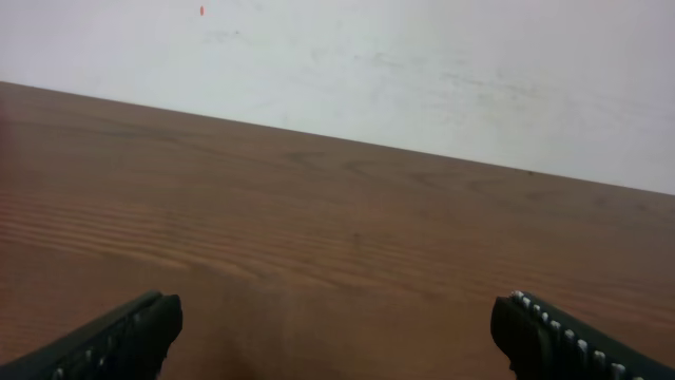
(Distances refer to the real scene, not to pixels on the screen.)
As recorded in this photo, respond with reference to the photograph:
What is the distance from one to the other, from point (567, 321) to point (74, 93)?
722 mm

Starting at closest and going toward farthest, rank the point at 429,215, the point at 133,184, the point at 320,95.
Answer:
the point at 133,184
the point at 429,215
the point at 320,95

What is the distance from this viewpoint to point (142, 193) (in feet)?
1.25

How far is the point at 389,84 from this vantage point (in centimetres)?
57.0

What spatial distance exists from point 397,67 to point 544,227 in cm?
32.9

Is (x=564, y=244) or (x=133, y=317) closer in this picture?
(x=133, y=317)

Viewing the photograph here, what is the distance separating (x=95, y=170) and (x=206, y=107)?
8.90 inches

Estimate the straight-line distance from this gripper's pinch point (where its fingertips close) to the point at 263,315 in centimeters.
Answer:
20.4

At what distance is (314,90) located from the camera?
0.57 m

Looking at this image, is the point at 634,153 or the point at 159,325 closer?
the point at 159,325

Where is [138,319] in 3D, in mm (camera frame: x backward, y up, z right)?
(-78, -29, -46)

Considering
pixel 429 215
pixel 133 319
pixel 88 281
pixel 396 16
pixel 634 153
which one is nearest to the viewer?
pixel 133 319

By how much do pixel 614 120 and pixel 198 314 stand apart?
72.6 centimetres

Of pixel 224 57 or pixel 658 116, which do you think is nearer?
pixel 224 57

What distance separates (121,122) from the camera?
1.682ft

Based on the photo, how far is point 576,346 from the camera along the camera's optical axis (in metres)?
0.07

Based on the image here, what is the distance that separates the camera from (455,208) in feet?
1.59

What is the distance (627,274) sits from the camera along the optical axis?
42.3 centimetres

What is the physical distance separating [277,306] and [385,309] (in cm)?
9.5

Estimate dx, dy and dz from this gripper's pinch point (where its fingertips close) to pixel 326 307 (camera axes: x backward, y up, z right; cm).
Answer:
(-20.1, -6.8, -1.1)

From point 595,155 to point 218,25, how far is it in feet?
2.31

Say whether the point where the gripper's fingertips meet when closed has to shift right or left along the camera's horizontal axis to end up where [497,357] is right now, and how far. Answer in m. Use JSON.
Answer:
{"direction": "right", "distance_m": 0.134}

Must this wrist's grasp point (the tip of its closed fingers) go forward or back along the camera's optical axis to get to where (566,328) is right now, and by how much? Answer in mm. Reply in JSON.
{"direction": "back", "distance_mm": 23}

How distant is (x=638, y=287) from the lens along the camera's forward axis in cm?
40.6

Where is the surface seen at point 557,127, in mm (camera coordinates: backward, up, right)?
(-613, 113, 392)

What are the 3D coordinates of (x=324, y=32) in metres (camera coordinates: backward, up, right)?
(-0.527, 0.243, -0.024)

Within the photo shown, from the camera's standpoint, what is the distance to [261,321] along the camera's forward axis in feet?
0.90
